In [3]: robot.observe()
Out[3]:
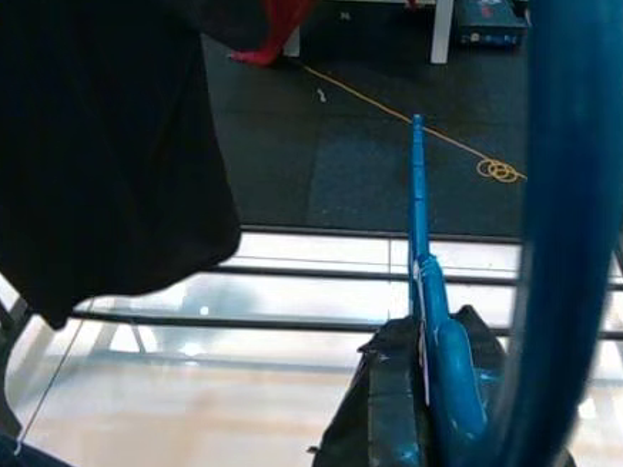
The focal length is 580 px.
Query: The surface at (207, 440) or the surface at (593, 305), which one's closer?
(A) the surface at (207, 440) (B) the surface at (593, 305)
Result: (B)
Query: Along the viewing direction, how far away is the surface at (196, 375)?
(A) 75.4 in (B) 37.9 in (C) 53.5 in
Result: (B)
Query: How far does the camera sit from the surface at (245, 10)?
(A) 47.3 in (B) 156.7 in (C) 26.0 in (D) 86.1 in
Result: (C)
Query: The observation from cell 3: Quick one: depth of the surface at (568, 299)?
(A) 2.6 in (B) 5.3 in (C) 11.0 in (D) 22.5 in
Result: (A)
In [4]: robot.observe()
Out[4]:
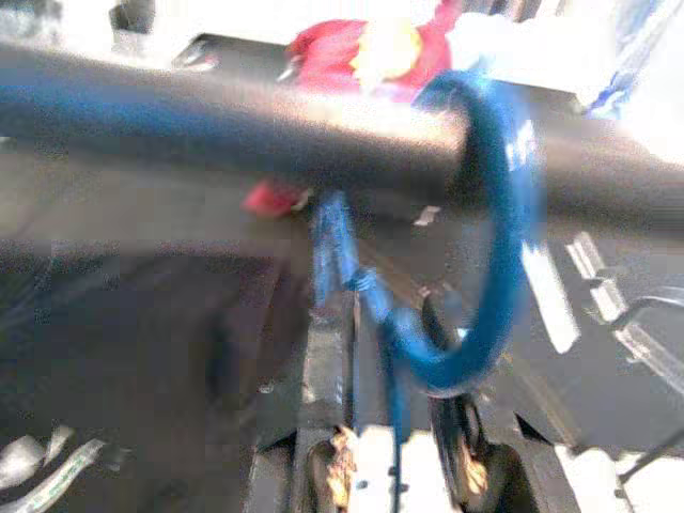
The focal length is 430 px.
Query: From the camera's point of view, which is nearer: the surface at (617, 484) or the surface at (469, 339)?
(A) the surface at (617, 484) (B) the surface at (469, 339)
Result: (B)
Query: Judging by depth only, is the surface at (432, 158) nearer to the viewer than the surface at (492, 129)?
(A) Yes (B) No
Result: (B)
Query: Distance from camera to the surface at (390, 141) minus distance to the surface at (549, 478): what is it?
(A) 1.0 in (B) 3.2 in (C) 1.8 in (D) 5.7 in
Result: (C)
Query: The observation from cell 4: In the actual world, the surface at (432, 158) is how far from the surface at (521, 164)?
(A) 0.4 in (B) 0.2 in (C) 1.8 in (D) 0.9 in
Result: (D)
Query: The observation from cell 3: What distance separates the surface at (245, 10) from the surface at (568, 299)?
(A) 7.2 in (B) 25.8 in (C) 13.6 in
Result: (B)
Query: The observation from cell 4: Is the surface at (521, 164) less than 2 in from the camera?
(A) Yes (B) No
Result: (B)
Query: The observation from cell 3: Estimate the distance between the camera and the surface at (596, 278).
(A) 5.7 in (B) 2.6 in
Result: (B)
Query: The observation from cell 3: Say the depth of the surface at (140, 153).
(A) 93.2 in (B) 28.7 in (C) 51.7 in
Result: (B)
